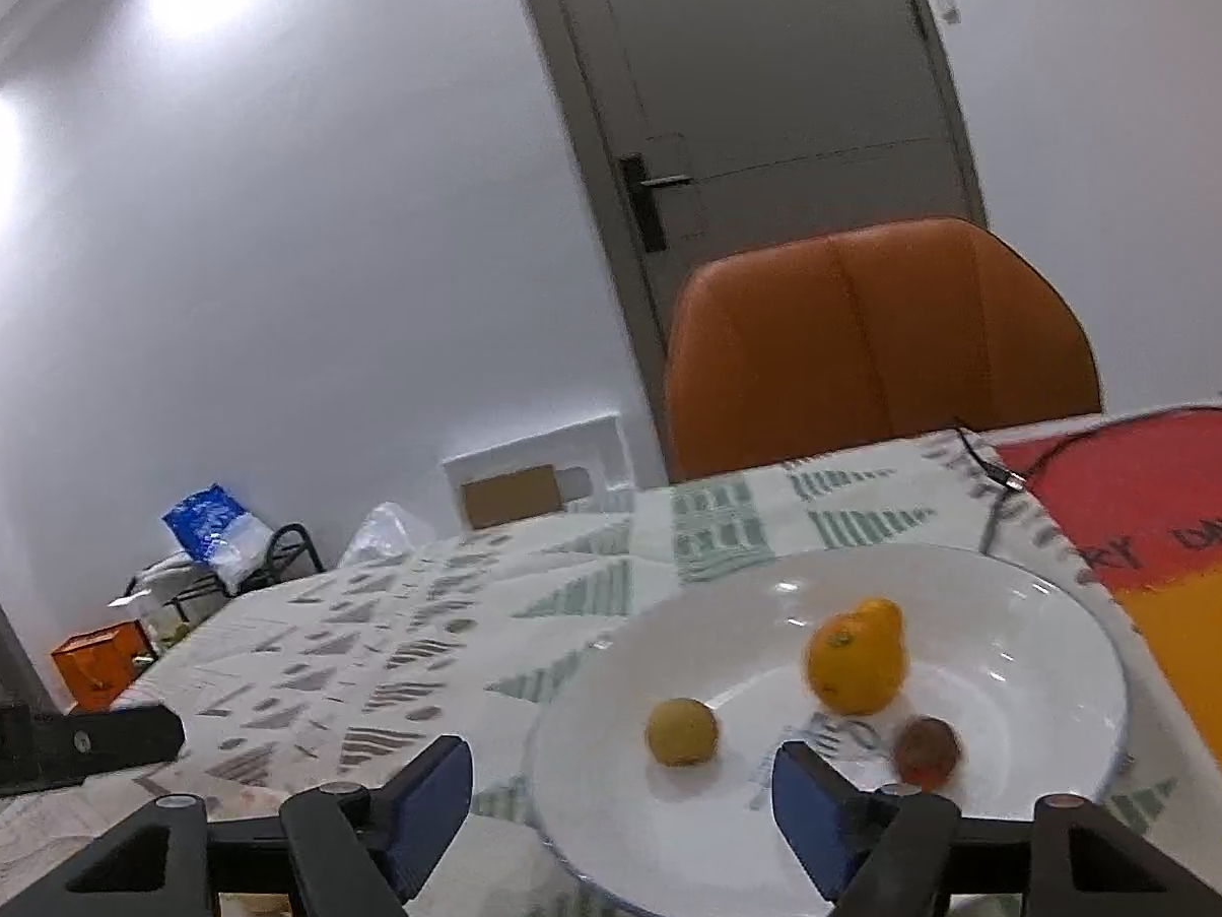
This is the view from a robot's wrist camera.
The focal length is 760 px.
From the camera's view, to reach the orange box seen at (97, 664), which way must the white plate seen at (1011, 660) travel horizontally?
=> left
Someone wants to drag the white plate seen at (1011, 660) to the small fruit seen at (684, 733). Do they drag it right or left in the picture?
=> left
Which is it for the small fruit seen at (684, 733) to reach the orange box seen at (97, 664): farther from the camera, or closer to it?
=> farther
Would carrying the white plate seen at (1011, 660) to the orange box seen at (97, 664) move it farther from the camera or closer to the camera?
=> farther
Looking at the gripper camera image, is the small fruit seen at (684, 733) narrower than 6 centimetres? Answer yes or no.
=> yes
